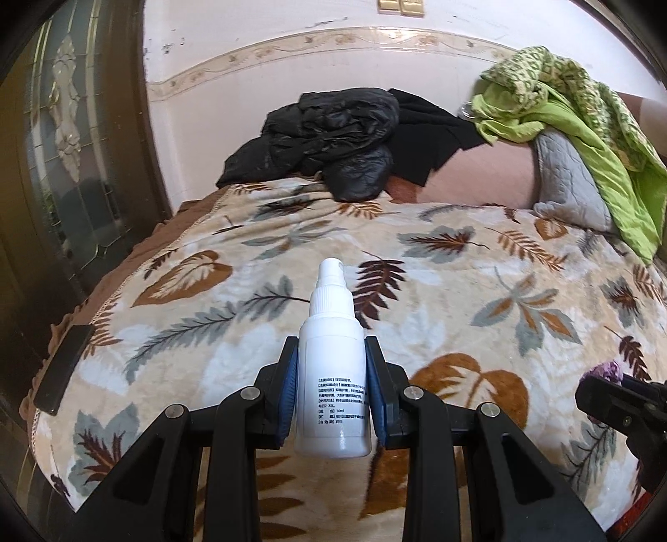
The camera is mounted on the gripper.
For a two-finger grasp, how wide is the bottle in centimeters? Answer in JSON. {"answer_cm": 2.7}
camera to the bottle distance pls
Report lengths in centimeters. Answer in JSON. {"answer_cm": 8.3}
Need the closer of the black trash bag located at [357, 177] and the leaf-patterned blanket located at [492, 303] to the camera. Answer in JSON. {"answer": "leaf-patterned blanket"}
